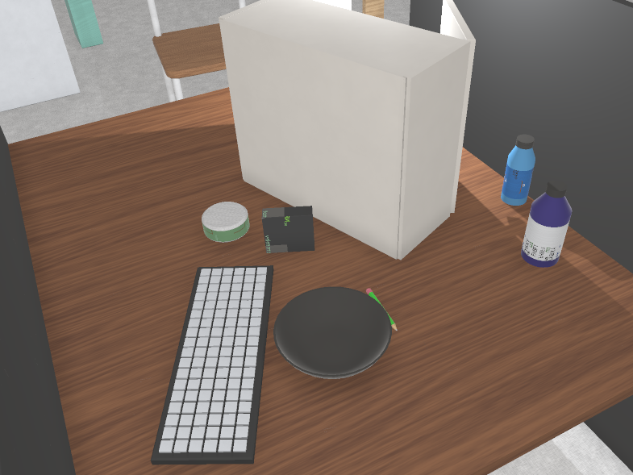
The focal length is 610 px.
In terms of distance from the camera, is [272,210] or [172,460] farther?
[272,210]

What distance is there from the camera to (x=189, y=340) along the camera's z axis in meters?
0.913

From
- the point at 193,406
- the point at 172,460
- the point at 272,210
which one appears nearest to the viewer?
the point at 172,460

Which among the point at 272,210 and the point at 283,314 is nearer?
the point at 283,314

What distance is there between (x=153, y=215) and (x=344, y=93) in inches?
18.59

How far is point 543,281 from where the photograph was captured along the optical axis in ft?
3.273

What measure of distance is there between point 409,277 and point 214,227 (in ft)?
1.161

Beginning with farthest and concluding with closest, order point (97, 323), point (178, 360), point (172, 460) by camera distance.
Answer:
point (97, 323)
point (178, 360)
point (172, 460)

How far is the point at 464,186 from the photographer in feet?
3.959

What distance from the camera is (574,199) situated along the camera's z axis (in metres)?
1.380

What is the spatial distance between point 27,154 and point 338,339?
0.894m

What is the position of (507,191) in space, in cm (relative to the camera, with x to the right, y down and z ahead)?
(35.8, -8.6, 114.3)

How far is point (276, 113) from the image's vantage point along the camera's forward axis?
3.512ft

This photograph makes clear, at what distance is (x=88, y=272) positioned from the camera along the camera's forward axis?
1.064 m

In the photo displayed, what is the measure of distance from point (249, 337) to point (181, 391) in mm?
127

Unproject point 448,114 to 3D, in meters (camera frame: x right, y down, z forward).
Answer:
(0.209, -0.194, 0.966)

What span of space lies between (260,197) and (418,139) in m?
0.397

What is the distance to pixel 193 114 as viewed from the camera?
148.4 cm

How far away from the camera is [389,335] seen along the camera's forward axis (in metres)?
0.864

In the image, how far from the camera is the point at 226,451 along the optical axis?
0.771 metres

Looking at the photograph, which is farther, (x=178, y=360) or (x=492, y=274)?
(x=492, y=274)

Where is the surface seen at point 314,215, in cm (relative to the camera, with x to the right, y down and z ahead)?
(-0.3, -4.1, 115.1)

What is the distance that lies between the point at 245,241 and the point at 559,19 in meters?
0.788
